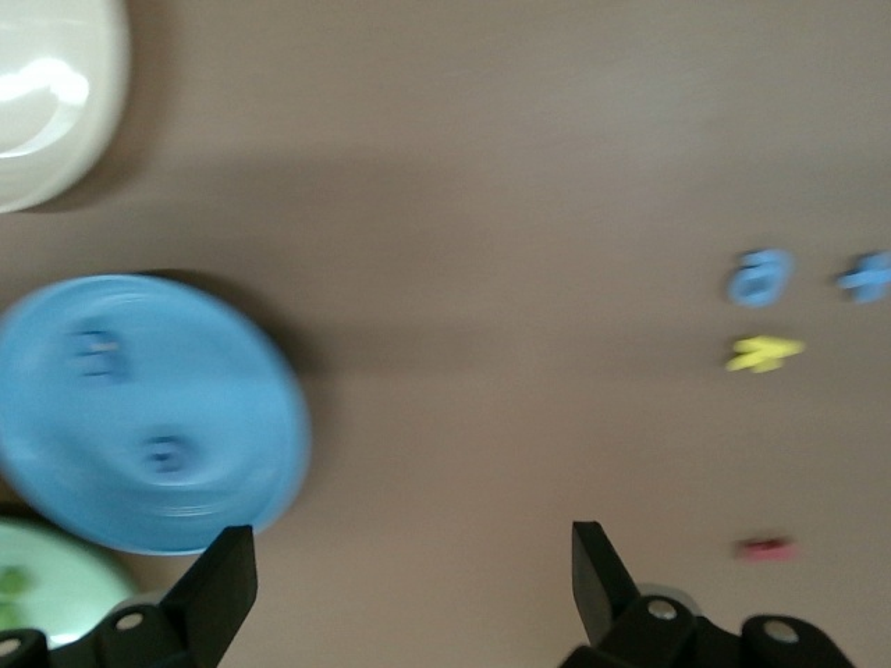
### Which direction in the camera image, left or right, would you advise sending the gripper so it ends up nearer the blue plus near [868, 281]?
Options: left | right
right

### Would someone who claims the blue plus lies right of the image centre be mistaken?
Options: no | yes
no

